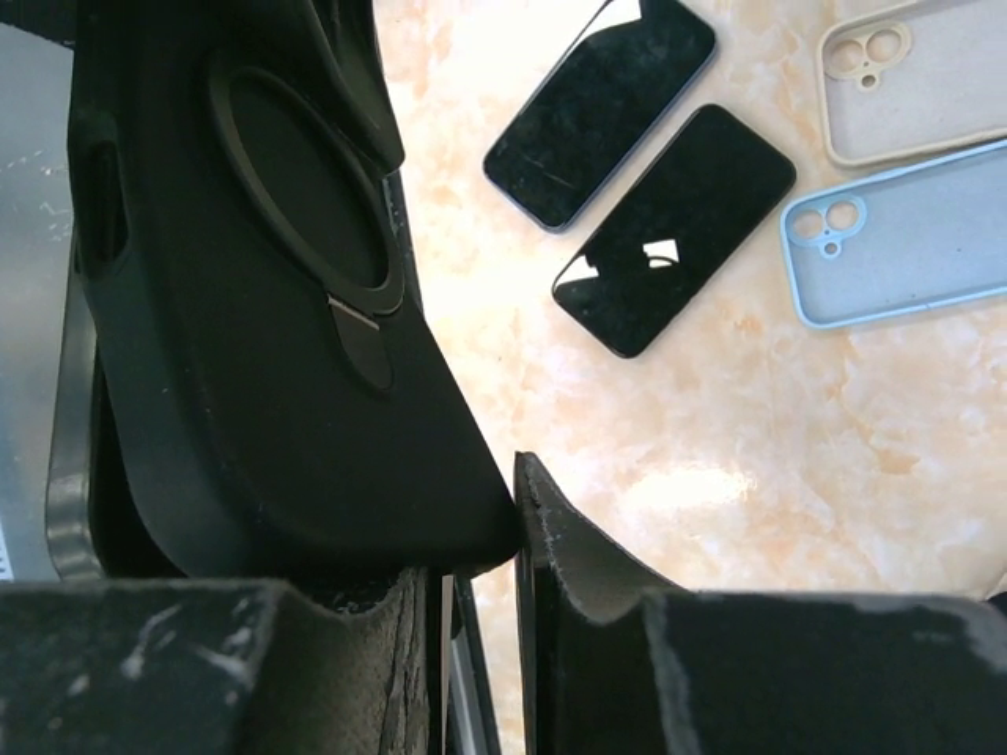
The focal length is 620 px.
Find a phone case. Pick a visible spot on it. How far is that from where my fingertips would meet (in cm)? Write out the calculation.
Where the fingertips would meet: at (487, 466), depth ≈ 14.9 cm
Phone case: at (907, 239), depth ≈ 33.1 cm
Ahead = object depth − fingertip depth = 33.1 − 14.9 = 18.2 cm
Right of the fingertips ≈ 22.3 cm
Down from the fingertips ≈ -9.8 cm
Straight-line distance = √(ahead² + right² + down²) = √(18.2² + 22.3² + (-9.8)²) = 30.4 cm
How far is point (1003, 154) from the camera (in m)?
0.31
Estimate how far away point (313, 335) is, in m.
0.10
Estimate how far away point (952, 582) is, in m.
0.35
